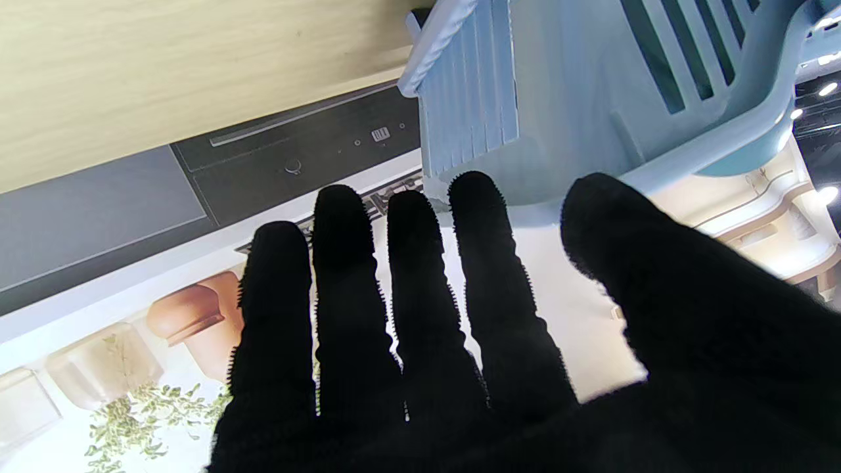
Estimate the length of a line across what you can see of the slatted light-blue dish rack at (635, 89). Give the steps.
Physical size ≈ 25.1 cm
Opposite edges: (420, 112), (790, 112)
Size in the image = 790 - 420 = 370 px
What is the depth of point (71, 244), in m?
0.399
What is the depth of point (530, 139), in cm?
18.7
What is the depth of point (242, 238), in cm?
47.7
